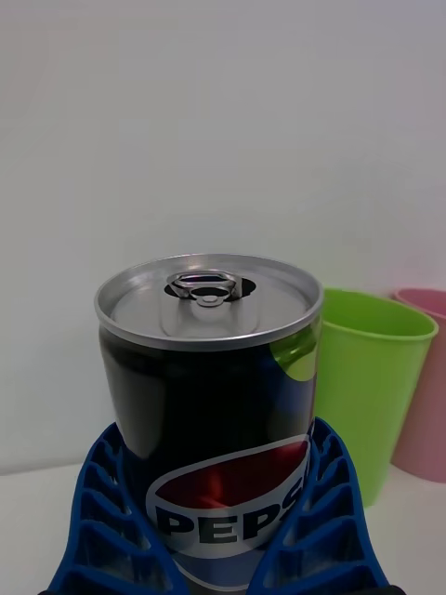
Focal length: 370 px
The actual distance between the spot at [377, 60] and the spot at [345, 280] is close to 10.5 in.
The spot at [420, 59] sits 17.5 in from the camera.
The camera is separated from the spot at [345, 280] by 19.8 in.
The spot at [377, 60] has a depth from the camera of 16.8 in.
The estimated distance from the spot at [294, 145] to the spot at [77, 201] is 9.7 in.
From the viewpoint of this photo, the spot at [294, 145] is 16.5 in away.
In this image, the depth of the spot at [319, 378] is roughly 15.0 in.
